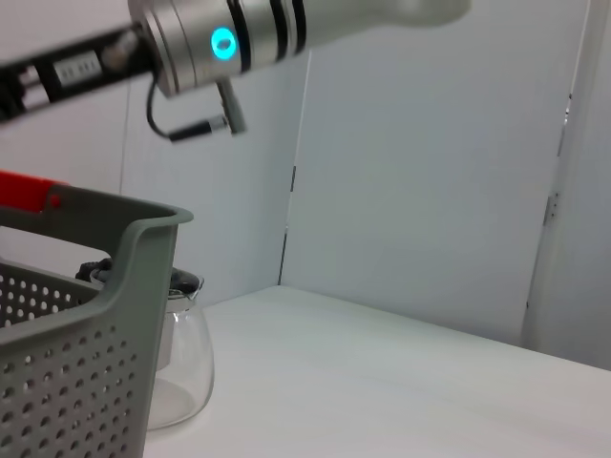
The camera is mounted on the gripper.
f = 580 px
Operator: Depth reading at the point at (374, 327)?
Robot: 33.3in
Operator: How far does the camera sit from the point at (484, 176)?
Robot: 34.7in
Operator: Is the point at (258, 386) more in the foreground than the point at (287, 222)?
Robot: yes
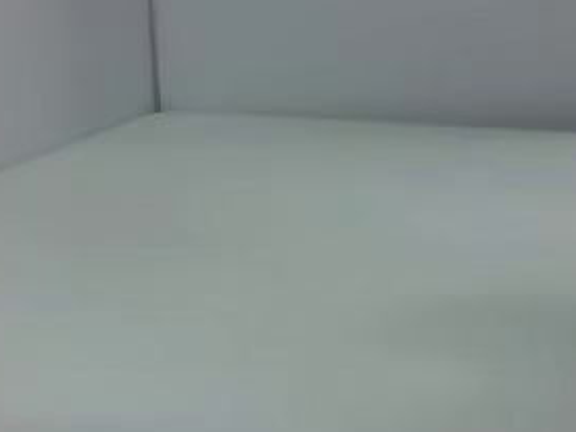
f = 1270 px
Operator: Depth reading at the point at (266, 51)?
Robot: 32.3in
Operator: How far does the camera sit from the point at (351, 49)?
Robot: 31.7in
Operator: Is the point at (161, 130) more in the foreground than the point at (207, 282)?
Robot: no
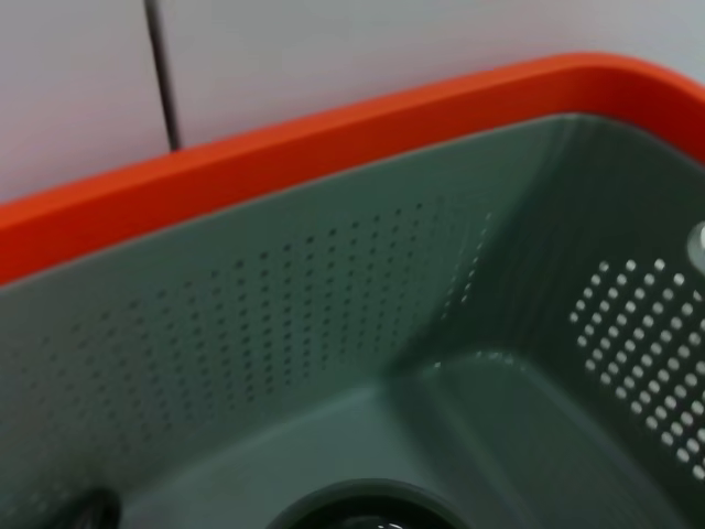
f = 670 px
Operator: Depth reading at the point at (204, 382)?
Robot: 11.4in
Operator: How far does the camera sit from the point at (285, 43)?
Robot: 9.0in
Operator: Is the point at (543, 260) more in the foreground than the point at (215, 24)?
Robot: no
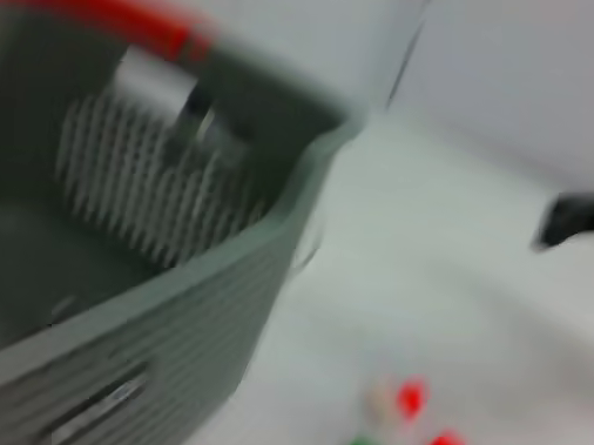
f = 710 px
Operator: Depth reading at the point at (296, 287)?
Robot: 22.3in
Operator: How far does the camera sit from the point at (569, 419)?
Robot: 20.9in
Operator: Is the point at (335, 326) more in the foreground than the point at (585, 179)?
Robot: yes
